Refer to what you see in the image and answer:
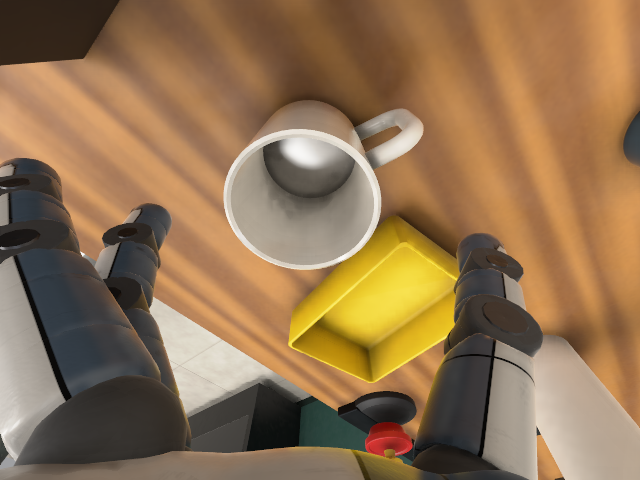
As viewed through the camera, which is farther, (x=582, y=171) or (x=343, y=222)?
(x=582, y=171)

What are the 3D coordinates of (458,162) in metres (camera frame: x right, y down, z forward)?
(0.120, -0.067, 0.252)

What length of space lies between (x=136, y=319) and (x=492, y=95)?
267mm

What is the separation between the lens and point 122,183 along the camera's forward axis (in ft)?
0.88

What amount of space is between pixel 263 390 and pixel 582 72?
7.334 feet

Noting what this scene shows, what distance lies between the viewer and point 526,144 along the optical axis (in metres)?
0.24

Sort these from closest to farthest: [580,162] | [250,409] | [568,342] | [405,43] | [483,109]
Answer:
[405,43] < [483,109] < [580,162] < [568,342] < [250,409]

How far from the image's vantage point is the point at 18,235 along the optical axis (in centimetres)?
6.3

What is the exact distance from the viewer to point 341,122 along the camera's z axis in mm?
185

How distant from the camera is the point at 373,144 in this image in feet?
0.80

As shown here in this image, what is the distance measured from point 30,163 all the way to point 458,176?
276 mm

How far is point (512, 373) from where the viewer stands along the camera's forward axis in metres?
0.07

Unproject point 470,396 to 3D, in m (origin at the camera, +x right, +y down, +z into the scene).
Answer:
(0.034, 0.036, 0.066)

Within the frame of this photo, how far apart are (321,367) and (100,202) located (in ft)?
1.14

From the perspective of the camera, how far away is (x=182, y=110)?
0.757 feet

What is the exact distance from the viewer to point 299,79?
0.22m

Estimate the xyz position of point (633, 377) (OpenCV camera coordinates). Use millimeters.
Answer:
(472, 207, 436)

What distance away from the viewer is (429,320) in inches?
13.27

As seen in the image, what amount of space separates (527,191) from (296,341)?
27.8cm

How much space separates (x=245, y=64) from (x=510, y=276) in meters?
0.22

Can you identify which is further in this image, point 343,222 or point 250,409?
point 250,409

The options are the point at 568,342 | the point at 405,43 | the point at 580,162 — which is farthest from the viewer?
the point at 568,342

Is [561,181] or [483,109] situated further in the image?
[561,181]
